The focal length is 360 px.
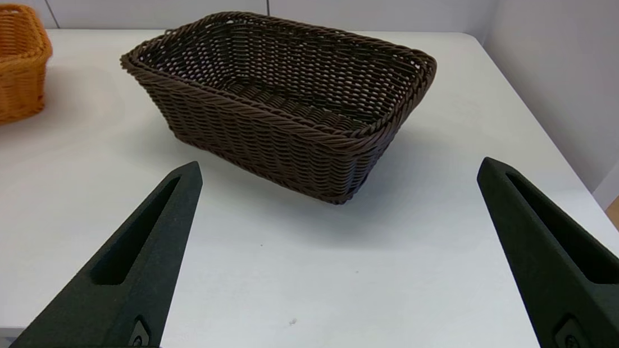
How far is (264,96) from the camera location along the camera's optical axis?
0.491 meters

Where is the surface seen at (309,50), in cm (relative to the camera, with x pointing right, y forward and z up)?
(-0.1, 44.9, 15.1)

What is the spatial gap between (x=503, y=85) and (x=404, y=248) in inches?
13.92

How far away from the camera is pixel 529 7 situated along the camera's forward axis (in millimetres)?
541

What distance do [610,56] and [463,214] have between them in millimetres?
245

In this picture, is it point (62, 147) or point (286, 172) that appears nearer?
point (286, 172)

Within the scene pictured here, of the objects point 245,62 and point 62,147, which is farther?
point 245,62

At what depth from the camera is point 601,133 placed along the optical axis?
1.292 feet

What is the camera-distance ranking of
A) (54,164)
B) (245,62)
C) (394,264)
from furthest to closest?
(245,62) → (54,164) → (394,264)

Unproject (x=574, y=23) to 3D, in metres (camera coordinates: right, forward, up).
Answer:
(0.320, 0.444, 0.181)

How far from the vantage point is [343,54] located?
0.430m

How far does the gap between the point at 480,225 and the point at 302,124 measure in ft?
0.606

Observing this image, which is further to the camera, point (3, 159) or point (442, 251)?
point (3, 159)

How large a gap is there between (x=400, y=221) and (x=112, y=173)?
0.991ft

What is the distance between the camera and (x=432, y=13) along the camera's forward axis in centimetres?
66.0

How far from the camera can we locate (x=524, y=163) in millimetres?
393

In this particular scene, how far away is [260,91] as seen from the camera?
0.501 meters

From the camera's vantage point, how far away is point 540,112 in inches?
19.67

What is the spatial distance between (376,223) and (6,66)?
45.2cm

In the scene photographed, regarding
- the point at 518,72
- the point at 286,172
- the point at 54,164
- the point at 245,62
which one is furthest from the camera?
the point at 518,72

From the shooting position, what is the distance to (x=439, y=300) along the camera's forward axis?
0.885 feet

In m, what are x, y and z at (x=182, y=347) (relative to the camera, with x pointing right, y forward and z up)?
(-0.088, 0.244, -0.119)

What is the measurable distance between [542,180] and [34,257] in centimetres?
48.1
